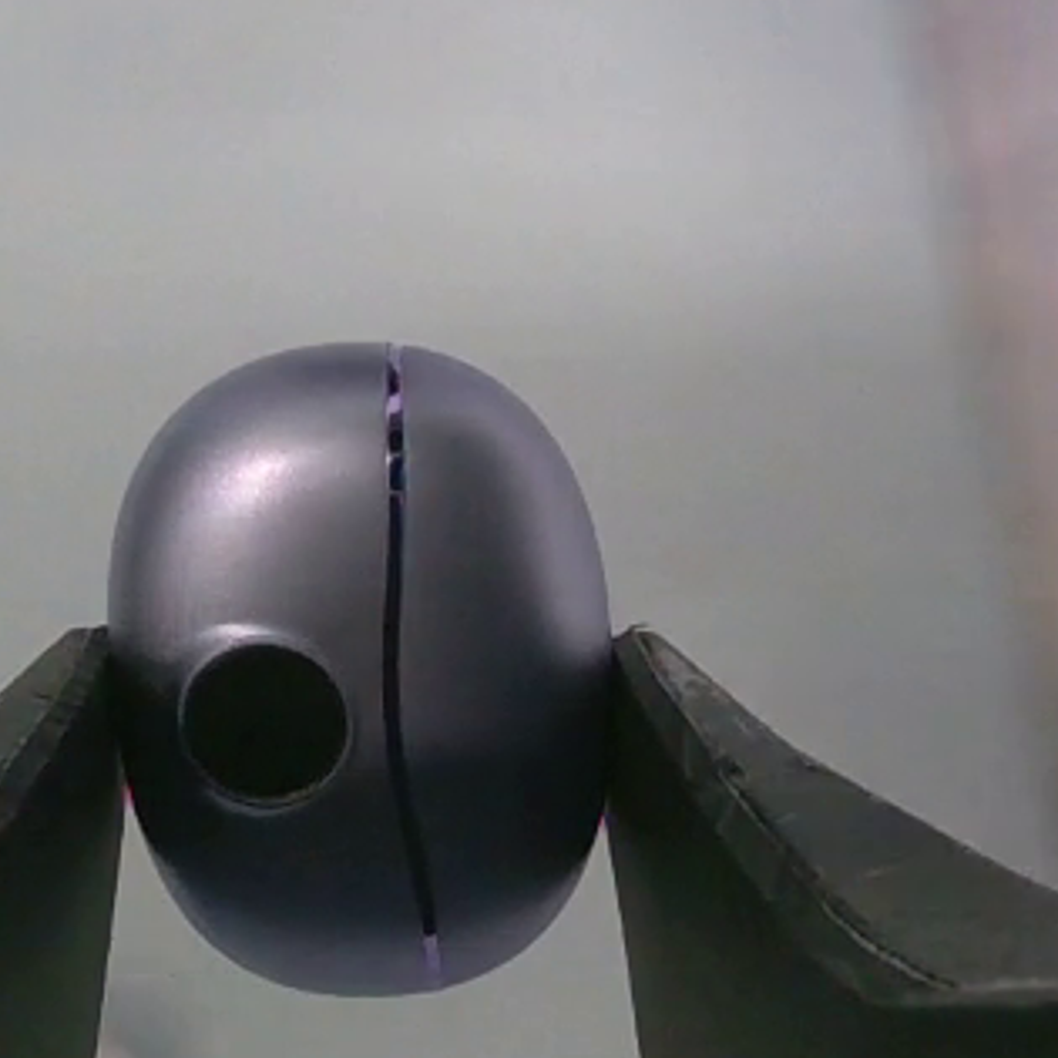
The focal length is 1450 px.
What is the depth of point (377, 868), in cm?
12.9
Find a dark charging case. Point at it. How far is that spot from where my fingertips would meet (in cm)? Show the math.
Where the fingertips would meet: pixel (369, 663), depth ≈ 14.9 cm
Dark charging case: pixel (361, 666), depth ≈ 12.6 cm
Forward = object depth − fingertip depth = 12.6 − 14.9 = -2.3 cm
Right of the fingertips ≈ -0.1 cm
Down from the fingertips ≈ -0.2 cm
Distance = √(forward² + right² + down²) = √((-2.3)² + (-0.1)² + (-0.2)²) = 2.3 cm
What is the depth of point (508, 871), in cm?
13.2
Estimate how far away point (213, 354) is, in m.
0.41
